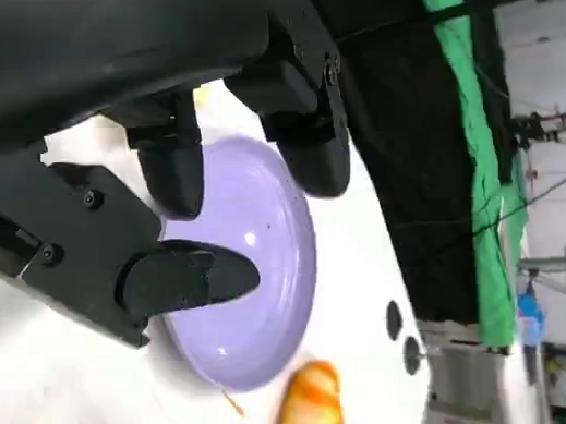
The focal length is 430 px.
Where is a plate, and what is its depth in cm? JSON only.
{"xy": [265, 261], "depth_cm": 38.6}
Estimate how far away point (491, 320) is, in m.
0.865
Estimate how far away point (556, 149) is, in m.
1.469
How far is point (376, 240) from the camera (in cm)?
61.2
